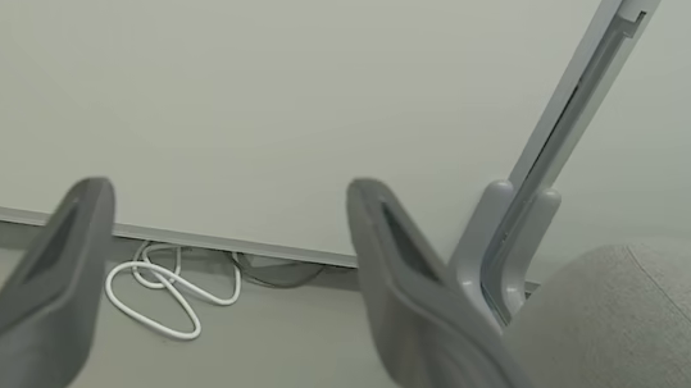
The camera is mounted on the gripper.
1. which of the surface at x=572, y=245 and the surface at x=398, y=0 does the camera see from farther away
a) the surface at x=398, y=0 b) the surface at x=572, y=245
b) the surface at x=572, y=245
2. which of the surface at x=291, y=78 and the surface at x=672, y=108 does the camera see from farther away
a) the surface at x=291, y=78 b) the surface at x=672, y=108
b) the surface at x=672, y=108
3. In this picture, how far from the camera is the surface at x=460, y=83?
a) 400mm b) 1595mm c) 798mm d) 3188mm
c) 798mm
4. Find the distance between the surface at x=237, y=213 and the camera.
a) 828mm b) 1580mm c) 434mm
a) 828mm
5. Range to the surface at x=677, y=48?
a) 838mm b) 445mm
a) 838mm
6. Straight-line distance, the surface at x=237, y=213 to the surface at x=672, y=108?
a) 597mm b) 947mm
a) 597mm
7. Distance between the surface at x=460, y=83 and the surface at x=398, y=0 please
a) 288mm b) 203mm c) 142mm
c) 142mm
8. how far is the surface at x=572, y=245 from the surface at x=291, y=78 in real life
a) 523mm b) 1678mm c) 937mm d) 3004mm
a) 523mm
